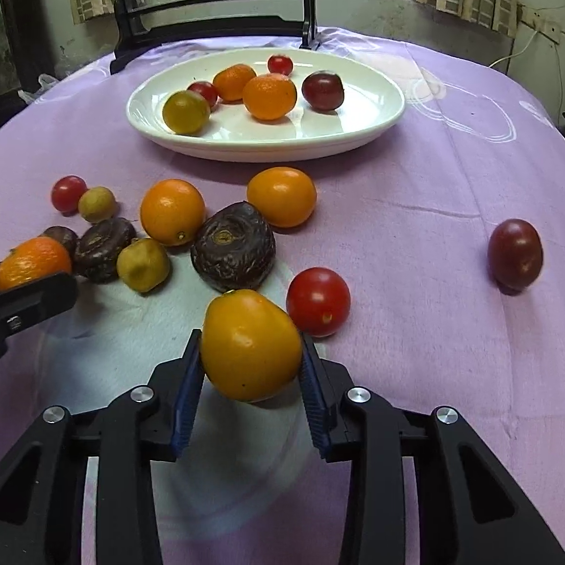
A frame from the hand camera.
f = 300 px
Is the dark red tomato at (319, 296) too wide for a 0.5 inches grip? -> yes
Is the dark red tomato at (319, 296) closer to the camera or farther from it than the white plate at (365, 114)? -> closer
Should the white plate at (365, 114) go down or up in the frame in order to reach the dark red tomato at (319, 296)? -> down
